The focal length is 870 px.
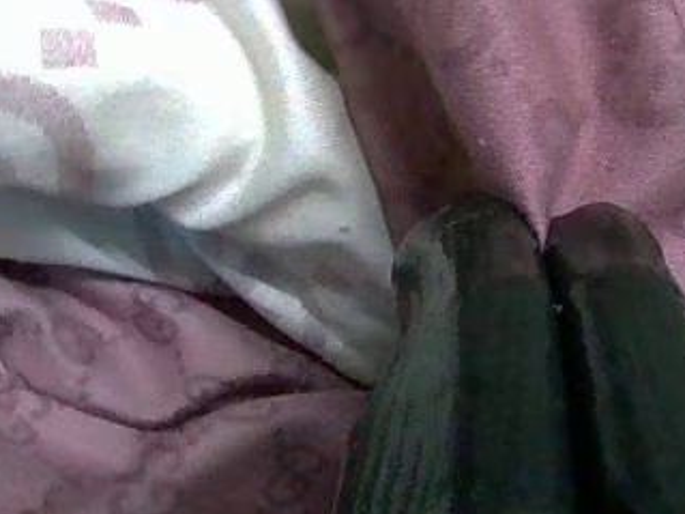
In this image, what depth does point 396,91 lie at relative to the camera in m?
0.12

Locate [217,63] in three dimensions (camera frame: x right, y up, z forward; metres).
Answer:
(-0.015, 0.024, 0.111)

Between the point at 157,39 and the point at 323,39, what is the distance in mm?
22

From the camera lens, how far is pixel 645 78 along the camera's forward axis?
0.372ft

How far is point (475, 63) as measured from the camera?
10.3cm

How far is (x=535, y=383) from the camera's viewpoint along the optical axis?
2.57 inches

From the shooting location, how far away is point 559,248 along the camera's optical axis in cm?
9.1

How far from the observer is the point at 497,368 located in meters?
0.07

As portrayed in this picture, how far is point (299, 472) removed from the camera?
12.7 centimetres

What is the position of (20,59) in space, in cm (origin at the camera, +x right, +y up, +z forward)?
(-3.6, 2.2, 10.3)

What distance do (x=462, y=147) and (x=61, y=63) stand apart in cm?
4.8

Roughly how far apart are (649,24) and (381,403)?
0.237 ft

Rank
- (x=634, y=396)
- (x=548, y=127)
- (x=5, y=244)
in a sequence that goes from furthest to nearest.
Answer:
1. (x=5, y=244)
2. (x=548, y=127)
3. (x=634, y=396)

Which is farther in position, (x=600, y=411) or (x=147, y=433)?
(x=147, y=433)

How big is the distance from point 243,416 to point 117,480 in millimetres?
18

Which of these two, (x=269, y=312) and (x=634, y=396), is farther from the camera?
(x=269, y=312)

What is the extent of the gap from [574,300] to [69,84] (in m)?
0.06

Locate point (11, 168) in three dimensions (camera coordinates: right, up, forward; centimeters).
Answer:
(-3.8, 1.0, 10.8)

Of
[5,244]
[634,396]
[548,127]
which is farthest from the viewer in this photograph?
[5,244]

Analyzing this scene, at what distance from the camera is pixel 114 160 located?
0.11m

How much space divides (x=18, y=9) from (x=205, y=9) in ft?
0.07

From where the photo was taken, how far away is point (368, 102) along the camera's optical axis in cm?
11.5

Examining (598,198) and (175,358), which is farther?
(175,358)
